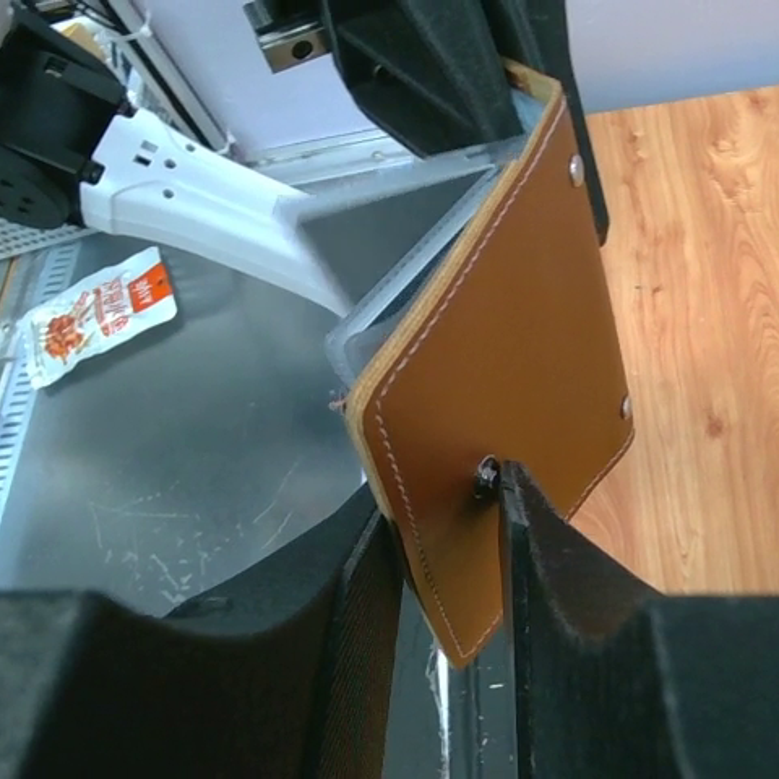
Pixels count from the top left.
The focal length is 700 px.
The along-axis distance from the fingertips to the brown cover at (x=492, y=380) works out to 7 mm.
